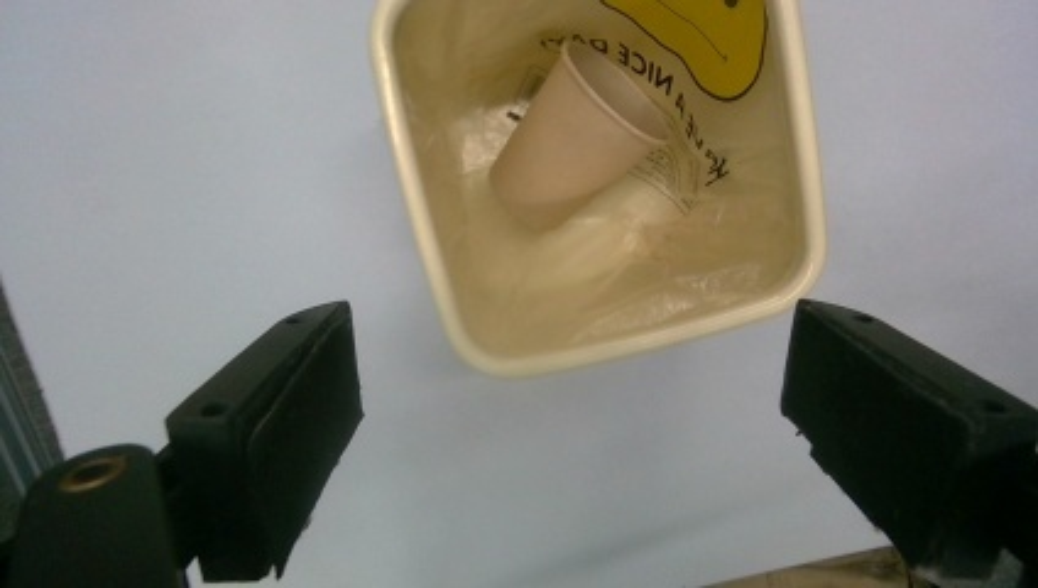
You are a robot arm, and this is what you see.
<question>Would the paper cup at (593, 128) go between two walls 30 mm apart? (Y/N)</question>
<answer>N</answer>
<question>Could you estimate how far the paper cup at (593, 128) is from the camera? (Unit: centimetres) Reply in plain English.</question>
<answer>From the lens, the paper cup at (593, 128) is about 24.9 cm away.</answer>
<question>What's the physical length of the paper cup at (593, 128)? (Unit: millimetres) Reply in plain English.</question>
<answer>The longest visible dimension of the paper cup at (593, 128) is 98 mm.</answer>
